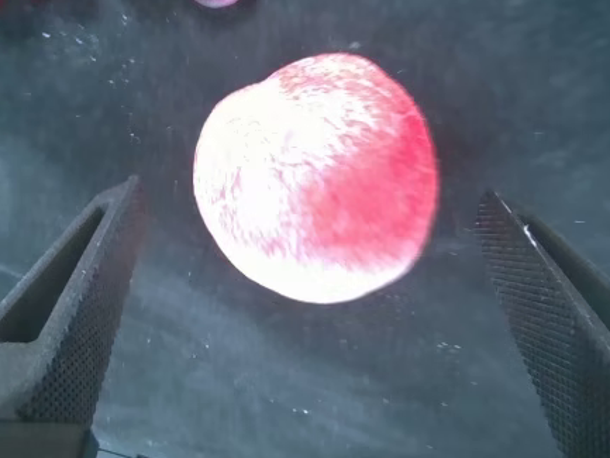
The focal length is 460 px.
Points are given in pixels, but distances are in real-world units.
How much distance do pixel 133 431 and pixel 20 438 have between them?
237 mm

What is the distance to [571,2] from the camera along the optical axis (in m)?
0.134

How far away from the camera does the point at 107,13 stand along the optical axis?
0.138 m

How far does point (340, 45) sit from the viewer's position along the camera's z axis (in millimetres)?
143

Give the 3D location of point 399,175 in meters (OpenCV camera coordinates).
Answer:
(0.022, -0.012, 0.108)

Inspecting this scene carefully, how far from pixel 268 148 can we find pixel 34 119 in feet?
0.356

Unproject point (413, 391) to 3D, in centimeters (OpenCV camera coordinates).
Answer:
(5.5, 8.3, 23.8)

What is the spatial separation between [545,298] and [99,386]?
9.3 centimetres

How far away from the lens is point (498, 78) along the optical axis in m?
0.148

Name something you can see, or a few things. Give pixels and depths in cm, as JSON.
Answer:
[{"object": "pink-red peach", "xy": [314, 176], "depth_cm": 10.0}]

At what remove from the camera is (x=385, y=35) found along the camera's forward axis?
141 millimetres

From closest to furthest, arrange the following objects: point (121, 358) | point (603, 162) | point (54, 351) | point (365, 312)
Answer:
1. point (54, 351)
2. point (603, 162)
3. point (365, 312)
4. point (121, 358)

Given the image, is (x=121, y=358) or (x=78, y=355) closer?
(x=78, y=355)

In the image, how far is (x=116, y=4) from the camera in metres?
0.136

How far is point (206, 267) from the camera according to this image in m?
0.195

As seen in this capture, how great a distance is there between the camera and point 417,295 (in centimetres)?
20.2

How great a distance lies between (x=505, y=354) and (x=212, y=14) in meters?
0.193

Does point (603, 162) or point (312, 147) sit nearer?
point (312, 147)
